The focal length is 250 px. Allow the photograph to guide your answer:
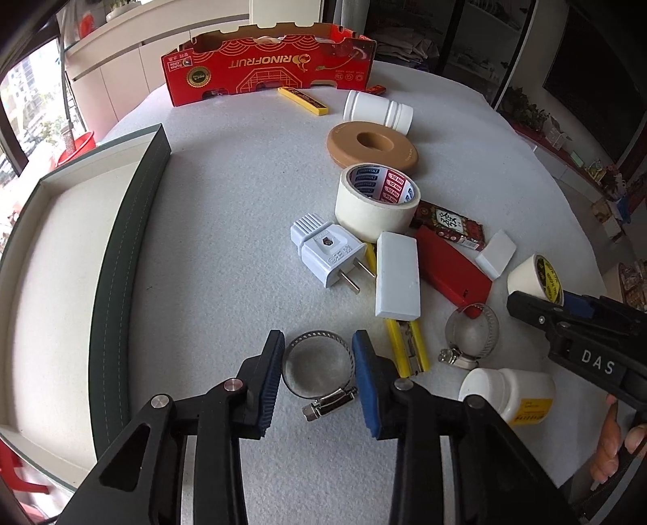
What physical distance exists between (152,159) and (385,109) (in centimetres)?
22.1

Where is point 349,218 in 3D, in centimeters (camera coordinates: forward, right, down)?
(14.5, 1.9, -3.4)

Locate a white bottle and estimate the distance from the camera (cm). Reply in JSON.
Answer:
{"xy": [510, 392], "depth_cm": 8.9}

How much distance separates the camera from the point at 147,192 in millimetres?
157

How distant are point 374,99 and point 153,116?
29.5 cm

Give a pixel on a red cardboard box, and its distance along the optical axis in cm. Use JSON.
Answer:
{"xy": [267, 69], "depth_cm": 23.9}

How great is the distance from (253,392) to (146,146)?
240mm

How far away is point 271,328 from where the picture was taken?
0.425 ft

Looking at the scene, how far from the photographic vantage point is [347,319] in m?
0.135

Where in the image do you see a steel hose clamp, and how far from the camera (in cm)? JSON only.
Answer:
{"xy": [328, 401], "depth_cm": 10.8}

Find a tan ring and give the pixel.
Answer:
(372, 145)

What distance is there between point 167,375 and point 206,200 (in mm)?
124

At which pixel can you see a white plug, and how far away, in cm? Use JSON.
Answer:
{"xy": [324, 250], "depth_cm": 13.4}

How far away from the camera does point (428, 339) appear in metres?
0.132

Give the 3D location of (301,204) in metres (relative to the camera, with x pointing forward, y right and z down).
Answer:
(0.171, -0.011, -0.050)

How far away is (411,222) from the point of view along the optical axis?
164 millimetres

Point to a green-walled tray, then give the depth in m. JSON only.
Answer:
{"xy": [130, 242], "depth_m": 0.133}

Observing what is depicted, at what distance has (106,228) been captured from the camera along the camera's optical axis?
0.145m

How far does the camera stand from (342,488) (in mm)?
92

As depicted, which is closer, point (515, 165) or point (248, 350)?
point (248, 350)

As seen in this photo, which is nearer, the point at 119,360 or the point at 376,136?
the point at 119,360

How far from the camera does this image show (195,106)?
0.813 feet

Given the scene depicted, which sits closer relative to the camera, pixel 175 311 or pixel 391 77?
pixel 175 311
